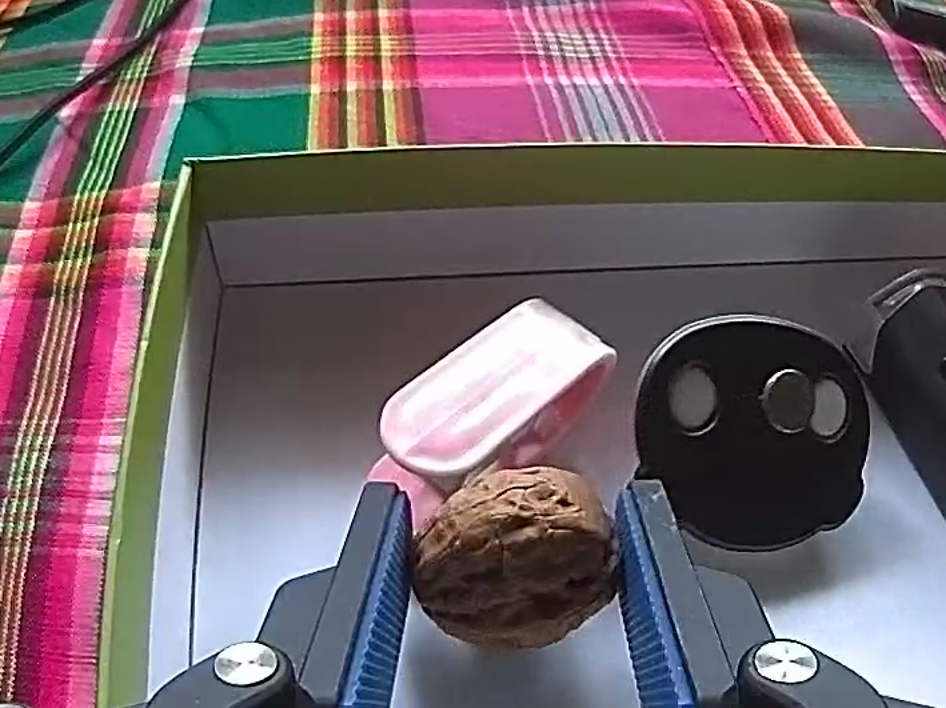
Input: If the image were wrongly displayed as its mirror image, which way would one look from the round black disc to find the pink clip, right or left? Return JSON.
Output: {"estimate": "right"}
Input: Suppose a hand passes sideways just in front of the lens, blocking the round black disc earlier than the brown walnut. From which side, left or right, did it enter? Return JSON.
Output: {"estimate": "right"}
